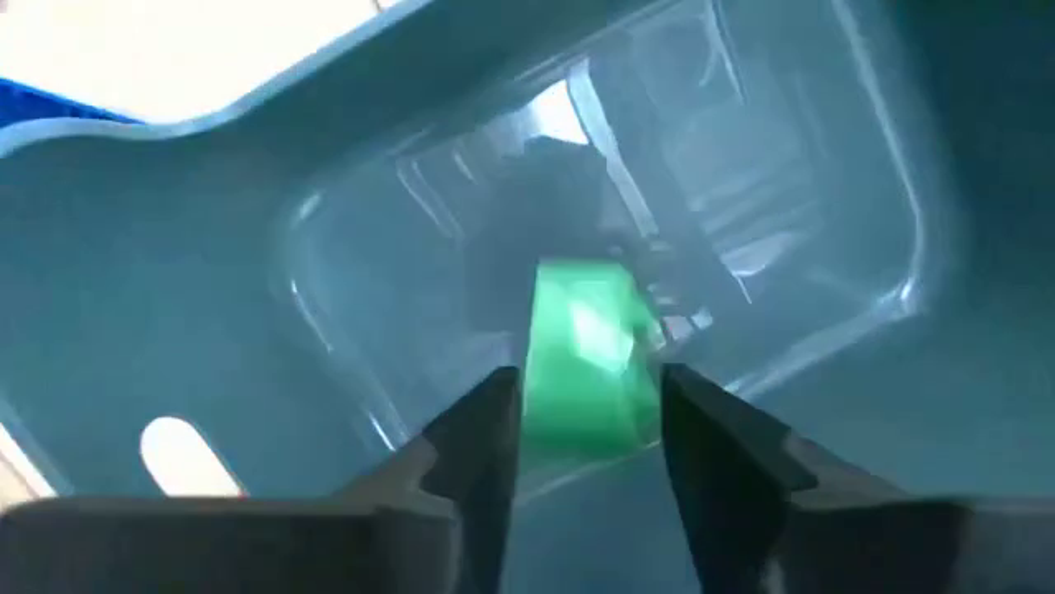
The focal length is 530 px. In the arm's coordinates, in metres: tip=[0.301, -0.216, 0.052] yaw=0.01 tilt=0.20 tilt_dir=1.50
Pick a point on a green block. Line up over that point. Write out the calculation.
Green block: pixel (581, 378)
Spot straight below the gripper: (585, 389)
Error right in the picture ~ -0.002 m
Error up in the picture ~ 0.004 m
Picture right, in the arm's axes = (cos(yaw), sin(yaw)) = (cos(0.01), sin(0.01)) = (1.000, 0.010)
Picture up, in the arm's axes = (-sin(yaw), cos(yaw)) = (-0.010, 1.000)
Move = error right * picture right + error up * picture up = -0.002 * (1.000, 0.010) + 0.004 * (-0.010, 1.000) = (-0.002, 0.004) m
Goal = tip + move = (0.301, -0.216) + (-0.002, 0.004) = (0.299, -0.212) m
Distance to move = sqrt((-0.002)**2 + 0.004**2) = 0.004 m
Lined up before the move (within 0.02 m)? 0.004 < 0.02, so yes
